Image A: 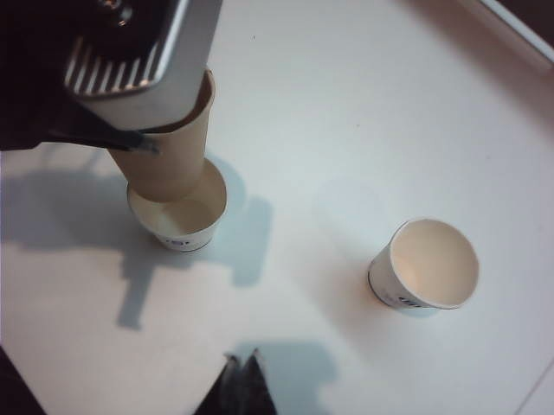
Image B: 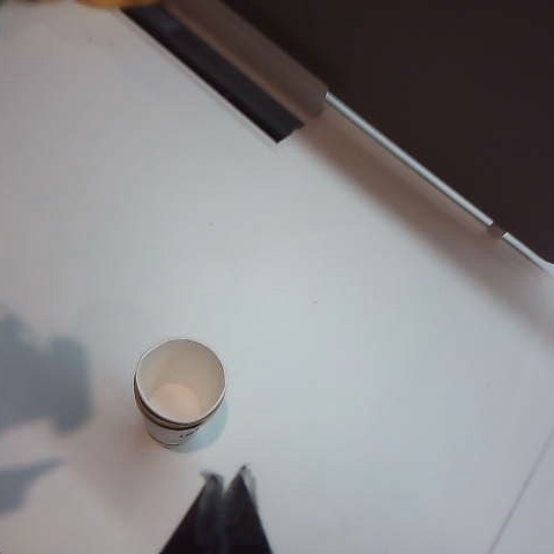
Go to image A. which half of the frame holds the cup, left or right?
Right.
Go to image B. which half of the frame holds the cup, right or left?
Left.
